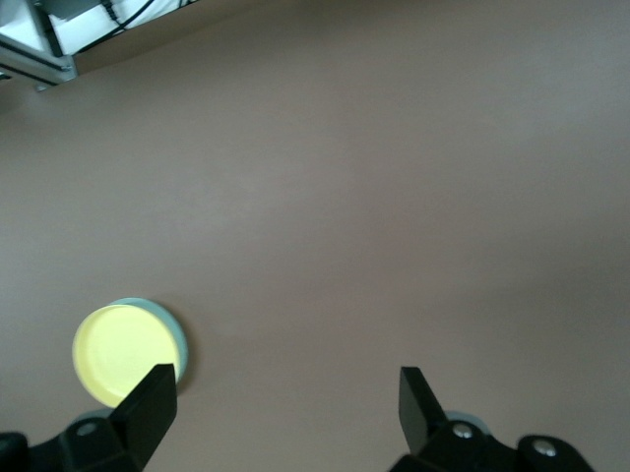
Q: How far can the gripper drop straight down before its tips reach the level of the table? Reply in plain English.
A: The drop is 44.2 cm.
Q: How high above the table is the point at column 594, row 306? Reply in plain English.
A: Its height is 0.0 cm.
